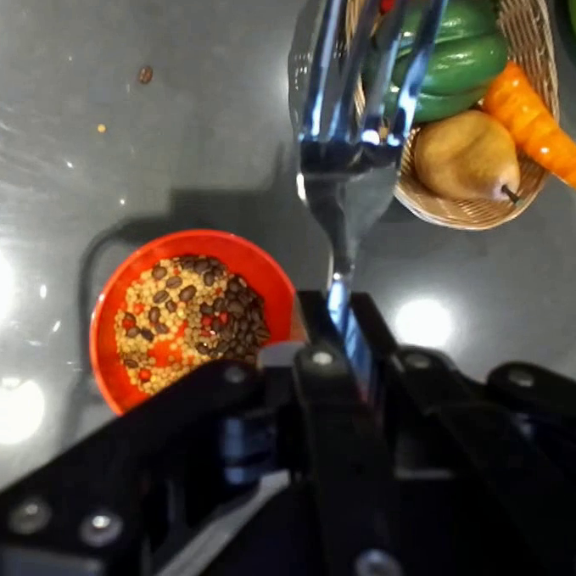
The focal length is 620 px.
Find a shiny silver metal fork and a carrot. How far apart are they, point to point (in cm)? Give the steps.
Shiny silver metal fork: at (350, 157), depth ≈ 15.1 cm
Carrot: at (513, 103), depth ≈ 43.9 cm
Difference in the image plane ≈ 19.5 cm
Depth difference = 43.9 - 15.1 = 28.8 cm
Distance = sqrt(difference in the image plane^2 + depth difference^2) = sqrt(19.5^2 + 28.8^2) = 34.8 cm
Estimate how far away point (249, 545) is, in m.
0.08
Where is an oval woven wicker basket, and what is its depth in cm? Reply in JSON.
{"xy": [524, 17], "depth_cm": 45.6}
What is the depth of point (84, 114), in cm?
43.0
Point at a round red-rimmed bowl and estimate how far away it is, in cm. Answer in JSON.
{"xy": [234, 250], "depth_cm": 41.7}
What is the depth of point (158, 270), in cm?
42.6
